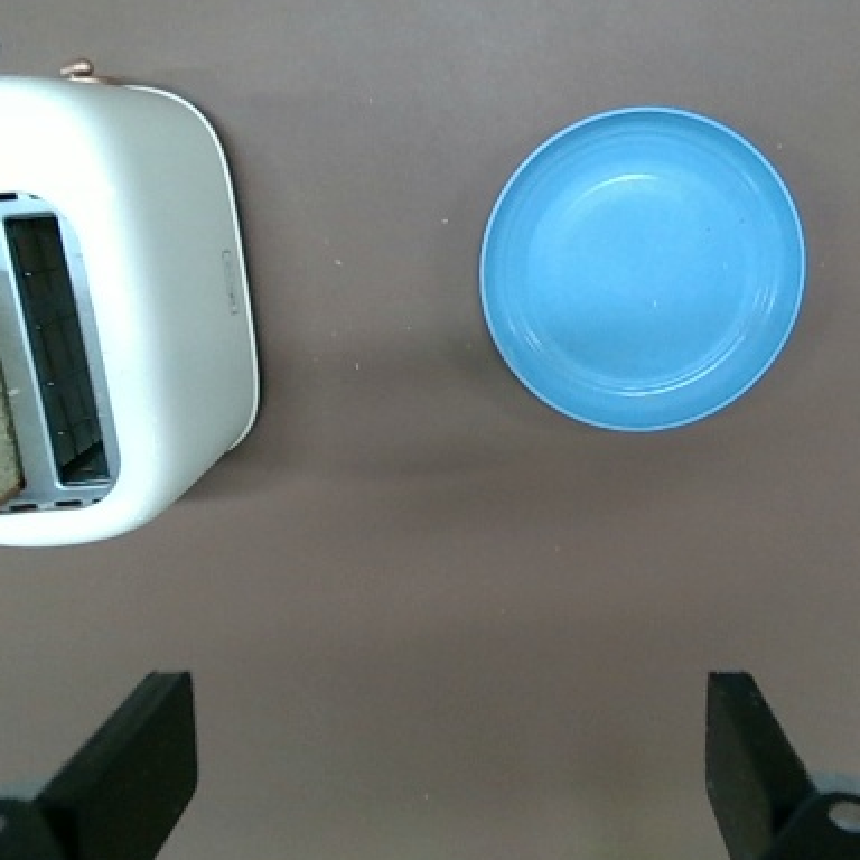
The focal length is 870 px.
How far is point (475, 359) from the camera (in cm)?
56.6
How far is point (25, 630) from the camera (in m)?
0.614
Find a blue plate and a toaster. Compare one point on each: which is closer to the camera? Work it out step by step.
Blue plate: at (643, 249), depth ≈ 54.3 cm
Toaster: at (81, 184), depth ≈ 38.3 cm
Depths: 38.3 < 54.3
Answer: toaster
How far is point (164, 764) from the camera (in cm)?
13.8
